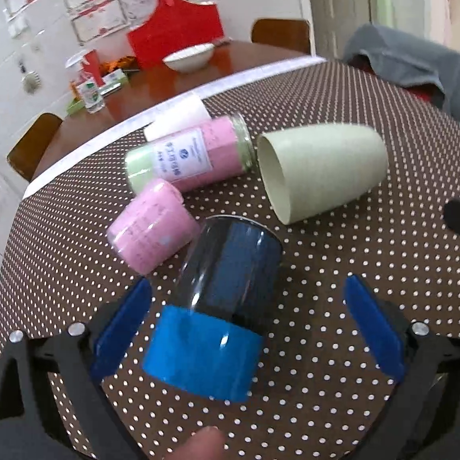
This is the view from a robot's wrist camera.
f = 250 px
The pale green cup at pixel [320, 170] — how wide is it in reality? Approximately 7.2 cm.
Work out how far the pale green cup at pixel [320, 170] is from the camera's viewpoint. It's about 17.3 cm away.
